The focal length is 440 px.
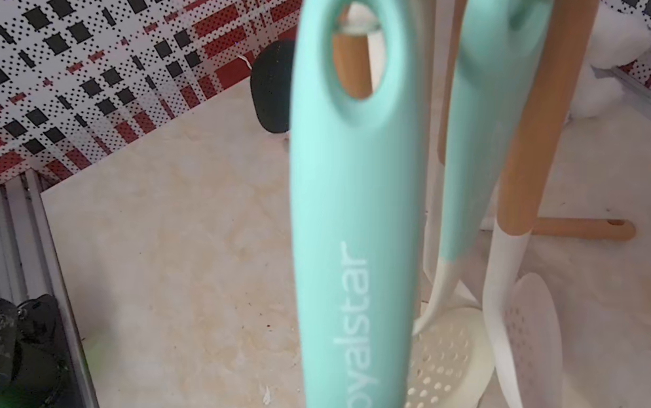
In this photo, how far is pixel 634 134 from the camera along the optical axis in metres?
0.524

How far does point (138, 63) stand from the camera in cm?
66.7

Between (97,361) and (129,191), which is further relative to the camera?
(129,191)

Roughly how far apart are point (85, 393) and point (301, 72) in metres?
0.534

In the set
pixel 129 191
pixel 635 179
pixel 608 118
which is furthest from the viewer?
pixel 129 191

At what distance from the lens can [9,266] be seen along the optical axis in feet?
1.937

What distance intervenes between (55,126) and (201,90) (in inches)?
8.42

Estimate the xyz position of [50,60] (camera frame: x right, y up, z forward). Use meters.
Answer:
(-0.355, 0.171, 0.606)

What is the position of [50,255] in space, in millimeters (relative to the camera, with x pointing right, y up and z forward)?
(-353, -64, 588)

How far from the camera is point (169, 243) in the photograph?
0.567 m

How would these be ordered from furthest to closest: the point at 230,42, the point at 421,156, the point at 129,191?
the point at 230,42, the point at 129,191, the point at 421,156

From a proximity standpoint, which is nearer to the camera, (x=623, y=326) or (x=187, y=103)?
(x=623, y=326)

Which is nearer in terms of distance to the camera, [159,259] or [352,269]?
[352,269]

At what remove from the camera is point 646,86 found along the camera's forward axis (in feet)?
1.920

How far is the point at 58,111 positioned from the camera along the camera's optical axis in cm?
65.3

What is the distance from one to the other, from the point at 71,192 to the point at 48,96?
0.123 metres

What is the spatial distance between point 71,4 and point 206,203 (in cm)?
27.6

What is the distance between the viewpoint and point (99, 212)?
2.021 ft

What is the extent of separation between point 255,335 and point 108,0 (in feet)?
1.441

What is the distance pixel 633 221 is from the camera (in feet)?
1.530

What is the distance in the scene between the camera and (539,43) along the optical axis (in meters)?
0.098

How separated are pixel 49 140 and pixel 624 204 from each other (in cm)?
76.7

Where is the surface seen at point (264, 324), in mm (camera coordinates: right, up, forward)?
(-66, -125, 486)
